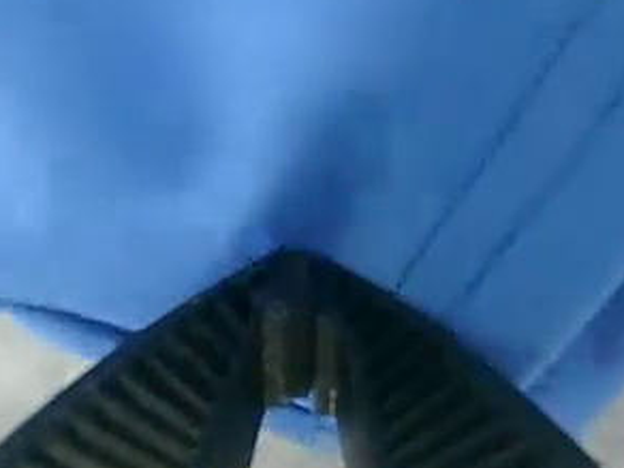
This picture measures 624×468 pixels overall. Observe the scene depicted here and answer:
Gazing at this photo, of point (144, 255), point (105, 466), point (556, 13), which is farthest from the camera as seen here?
point (144, 255)

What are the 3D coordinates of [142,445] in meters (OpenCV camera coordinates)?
(-0.016, 0.020, 0.098)

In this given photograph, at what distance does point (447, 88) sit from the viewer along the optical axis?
0.13 metres

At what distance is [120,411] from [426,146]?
55 millimetres

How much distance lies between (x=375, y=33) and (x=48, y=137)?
51 mm

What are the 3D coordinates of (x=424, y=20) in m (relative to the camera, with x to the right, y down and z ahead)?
(0.014, -0.027, 0.122)

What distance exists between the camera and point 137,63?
13.3cm

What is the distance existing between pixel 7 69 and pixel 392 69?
0.05m

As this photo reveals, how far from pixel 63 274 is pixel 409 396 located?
0.230 ft

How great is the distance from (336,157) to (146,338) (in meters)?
0.04

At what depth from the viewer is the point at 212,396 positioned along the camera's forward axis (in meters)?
0.11

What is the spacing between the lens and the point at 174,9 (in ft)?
0.42

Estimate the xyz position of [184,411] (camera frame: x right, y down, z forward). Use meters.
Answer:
(-0.013, 0.018, 0.103)

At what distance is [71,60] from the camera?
0.440 ft

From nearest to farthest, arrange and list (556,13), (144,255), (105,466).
(105,466), (556,13), (144,255)

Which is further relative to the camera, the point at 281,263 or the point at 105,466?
the point at 281,263

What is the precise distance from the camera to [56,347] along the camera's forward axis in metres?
0.18

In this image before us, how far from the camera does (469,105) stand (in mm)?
128

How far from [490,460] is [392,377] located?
1.7 centimetres

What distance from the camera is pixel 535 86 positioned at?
125 millimetres

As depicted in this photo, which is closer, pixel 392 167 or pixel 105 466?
pixel 105 466

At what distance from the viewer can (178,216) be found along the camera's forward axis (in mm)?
145

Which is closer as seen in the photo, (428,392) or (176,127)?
(428,392)
